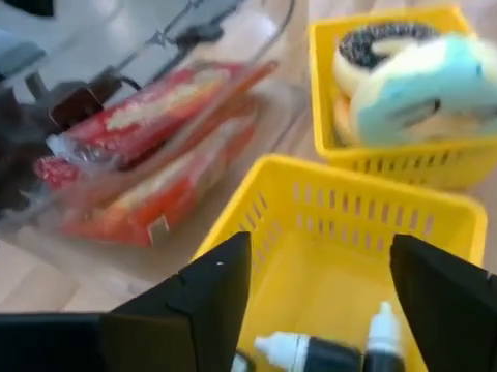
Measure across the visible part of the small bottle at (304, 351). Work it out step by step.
Real size ≈ 4.6 cm
Opposite edges: (261, 351), (359, 351)
Size in the image = 359 − 261 = 98 px
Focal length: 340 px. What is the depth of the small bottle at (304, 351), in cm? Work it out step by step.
Depth = focal length × real size ÷ size in the image = 340 × 4.6 ÷ 98 = 16.0 cm
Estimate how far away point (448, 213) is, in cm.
15.0
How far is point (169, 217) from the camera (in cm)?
17.9
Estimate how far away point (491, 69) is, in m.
0.134
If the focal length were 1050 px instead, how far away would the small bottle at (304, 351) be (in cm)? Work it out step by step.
Depth = focal length × real size ÷ size in the image = 1050 × 4.6 ÷ 98 = 49.3 cm
